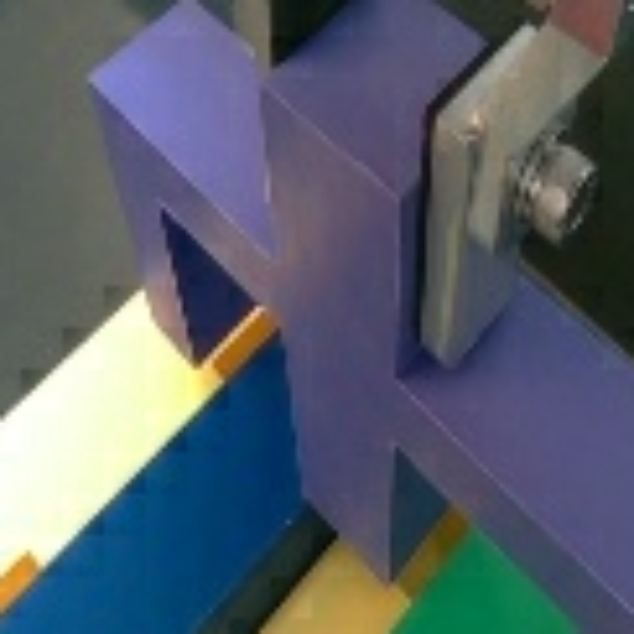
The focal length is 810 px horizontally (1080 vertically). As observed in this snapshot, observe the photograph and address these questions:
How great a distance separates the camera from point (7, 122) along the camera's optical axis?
0.407 m

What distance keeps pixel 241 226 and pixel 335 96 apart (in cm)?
4.2

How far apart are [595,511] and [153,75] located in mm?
125

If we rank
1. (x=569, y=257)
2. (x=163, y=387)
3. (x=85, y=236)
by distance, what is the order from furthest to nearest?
1. (x=85, y=236)
2. (x=569, y=257)
3. (x=163, y=387)

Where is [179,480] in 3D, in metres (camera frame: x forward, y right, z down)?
(0.214, -0.036, 0.033)

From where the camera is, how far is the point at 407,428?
155 millimetres

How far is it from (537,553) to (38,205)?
299mm

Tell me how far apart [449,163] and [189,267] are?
11.6cm

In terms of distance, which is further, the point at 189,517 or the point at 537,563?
the point at 189,517

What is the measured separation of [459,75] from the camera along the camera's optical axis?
0.125 meters

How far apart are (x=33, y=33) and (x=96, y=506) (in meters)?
0.263

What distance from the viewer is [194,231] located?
0.190m

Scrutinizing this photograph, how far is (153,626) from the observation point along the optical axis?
7.70 inches

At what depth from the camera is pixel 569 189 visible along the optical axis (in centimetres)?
11.6

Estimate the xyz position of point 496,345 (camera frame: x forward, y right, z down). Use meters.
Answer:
(0.154, 0.034, 0.004)

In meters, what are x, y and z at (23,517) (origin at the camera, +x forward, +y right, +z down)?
(0.242, -0.088, 0.045)

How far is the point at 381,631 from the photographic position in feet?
0.714

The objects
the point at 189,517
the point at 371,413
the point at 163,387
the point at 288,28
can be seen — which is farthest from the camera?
the point at 163,387

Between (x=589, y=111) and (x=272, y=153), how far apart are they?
199 millimetres

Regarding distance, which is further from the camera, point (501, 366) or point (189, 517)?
point (189, 517)

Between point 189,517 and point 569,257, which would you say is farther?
point 569,257

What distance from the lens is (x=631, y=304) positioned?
31.8 centimetres

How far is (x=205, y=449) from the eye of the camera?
0.217 metres
